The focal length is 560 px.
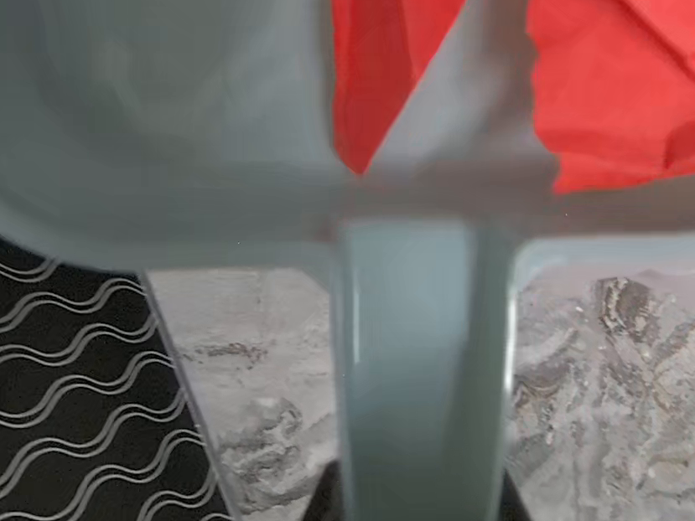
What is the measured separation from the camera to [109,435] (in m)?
0.58

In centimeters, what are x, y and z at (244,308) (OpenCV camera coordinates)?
(-8.7, 3.5, 52.5)

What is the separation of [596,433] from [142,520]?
0.41m

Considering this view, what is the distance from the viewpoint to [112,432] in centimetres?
58.3

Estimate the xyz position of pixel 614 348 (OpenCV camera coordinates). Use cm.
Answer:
(17.0, 5.1, 34.8)

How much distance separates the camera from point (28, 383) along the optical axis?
0.55 m

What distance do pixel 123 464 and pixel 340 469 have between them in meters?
0.56

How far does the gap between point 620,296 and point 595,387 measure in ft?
0.19

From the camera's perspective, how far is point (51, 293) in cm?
60.2

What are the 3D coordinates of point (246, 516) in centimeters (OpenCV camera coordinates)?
(-8.4, 20.5, 55.0)

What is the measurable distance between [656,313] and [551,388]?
0.08 m

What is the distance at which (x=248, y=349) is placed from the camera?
52.7cm

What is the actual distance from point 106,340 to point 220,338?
14.4 centimetres

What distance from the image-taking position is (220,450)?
1.832 ft

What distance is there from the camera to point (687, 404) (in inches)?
12.93

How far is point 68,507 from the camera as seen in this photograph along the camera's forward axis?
1.741 ft

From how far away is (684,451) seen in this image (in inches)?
13.14
